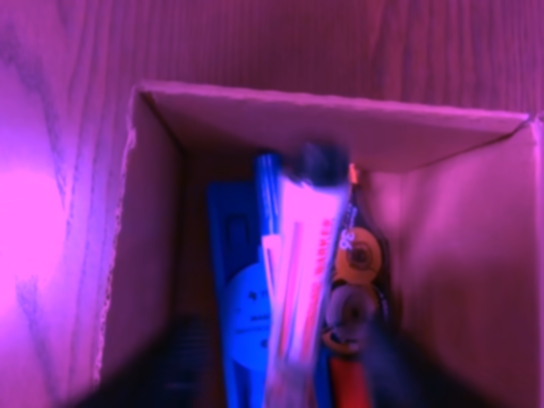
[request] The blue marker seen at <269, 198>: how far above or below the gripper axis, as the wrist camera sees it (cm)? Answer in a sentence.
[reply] Offset is 0.2 centimeters up.
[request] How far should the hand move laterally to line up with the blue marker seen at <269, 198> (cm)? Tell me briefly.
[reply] Roughly 0.5 centimeters to the left.
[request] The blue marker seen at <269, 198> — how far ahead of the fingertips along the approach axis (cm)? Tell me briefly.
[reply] About 8.4 centimeters, forward only.
